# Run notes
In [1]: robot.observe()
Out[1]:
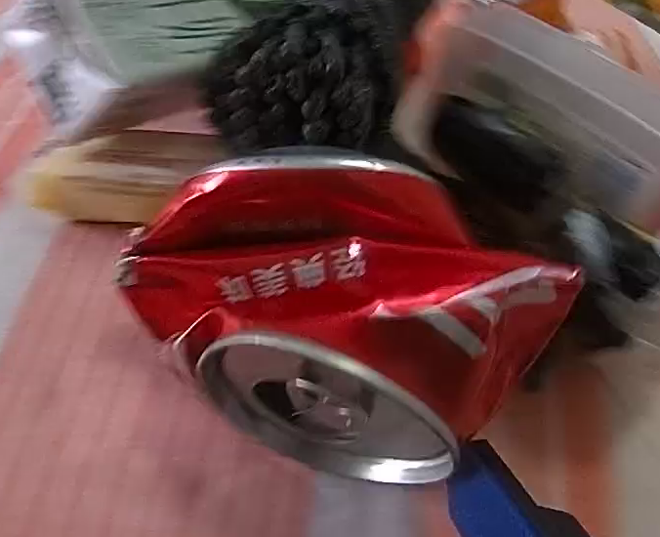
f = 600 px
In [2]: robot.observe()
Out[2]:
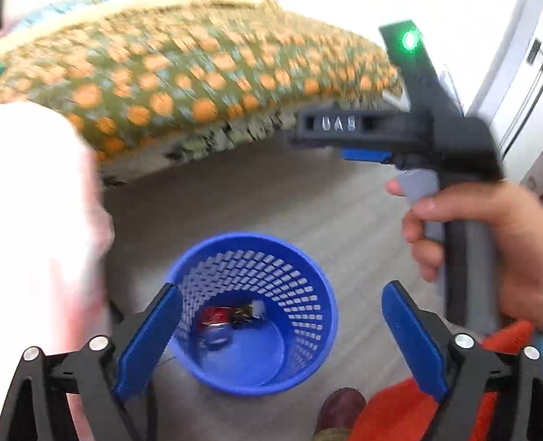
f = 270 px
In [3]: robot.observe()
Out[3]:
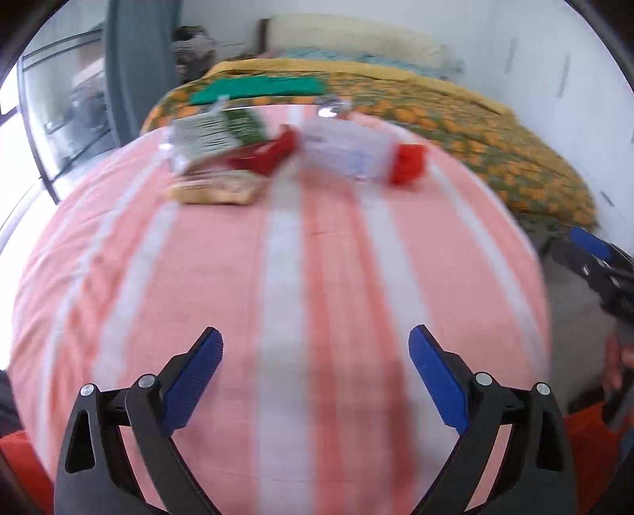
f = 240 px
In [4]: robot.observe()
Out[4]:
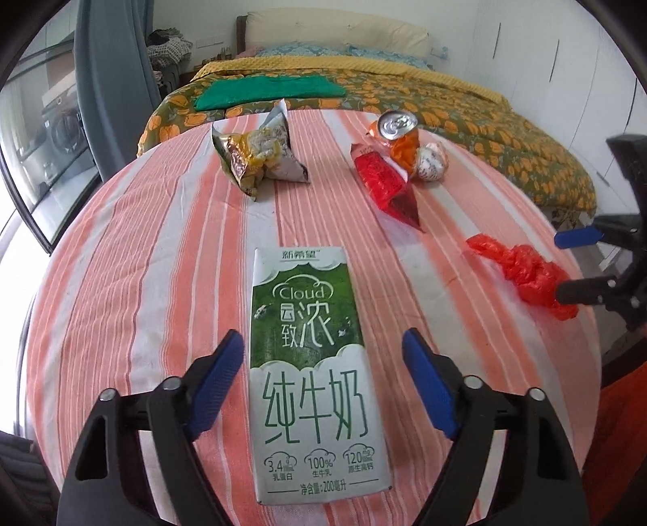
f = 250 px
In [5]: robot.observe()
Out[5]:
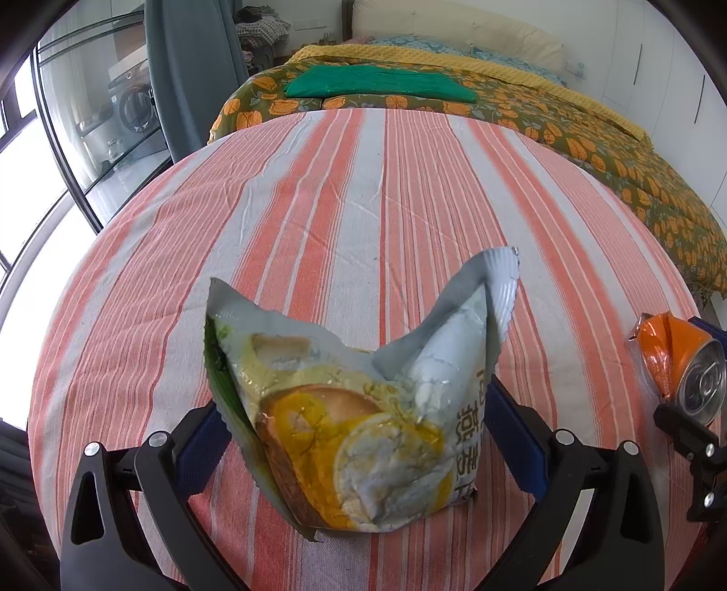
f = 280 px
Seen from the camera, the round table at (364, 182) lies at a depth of 20.2 centimetres.
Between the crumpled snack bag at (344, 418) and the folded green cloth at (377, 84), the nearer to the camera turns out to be the crumpled snack bag.
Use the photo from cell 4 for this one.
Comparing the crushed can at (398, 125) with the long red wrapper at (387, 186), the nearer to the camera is the long red wrapper.
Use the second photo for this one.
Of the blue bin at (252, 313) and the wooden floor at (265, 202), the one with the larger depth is the wooden floor.
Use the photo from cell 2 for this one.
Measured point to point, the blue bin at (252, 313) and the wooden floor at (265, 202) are 39.0 centimetres apart.
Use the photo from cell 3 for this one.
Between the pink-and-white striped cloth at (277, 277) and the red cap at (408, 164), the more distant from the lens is the red cap.
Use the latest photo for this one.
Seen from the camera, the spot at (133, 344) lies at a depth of 11.9 centimetres.
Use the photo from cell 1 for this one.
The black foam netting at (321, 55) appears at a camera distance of 13.4 centimetres.
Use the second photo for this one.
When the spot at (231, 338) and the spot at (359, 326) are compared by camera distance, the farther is the spot at (359, 326).
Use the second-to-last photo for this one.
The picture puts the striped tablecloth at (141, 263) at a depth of 16.3 centimetres.
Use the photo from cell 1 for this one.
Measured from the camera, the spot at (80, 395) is 13.7 centimetres away.
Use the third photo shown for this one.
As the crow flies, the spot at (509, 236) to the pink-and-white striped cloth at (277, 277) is 24.6 centimetres.
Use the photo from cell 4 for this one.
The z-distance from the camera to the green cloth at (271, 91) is 44.8 centimetres.
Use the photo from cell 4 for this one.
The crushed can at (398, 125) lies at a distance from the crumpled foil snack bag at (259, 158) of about 18.6 centimetres.
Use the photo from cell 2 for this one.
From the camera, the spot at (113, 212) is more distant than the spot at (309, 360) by 34.9 centimetres.
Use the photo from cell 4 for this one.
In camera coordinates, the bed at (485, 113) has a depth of 65.7 centimetres.
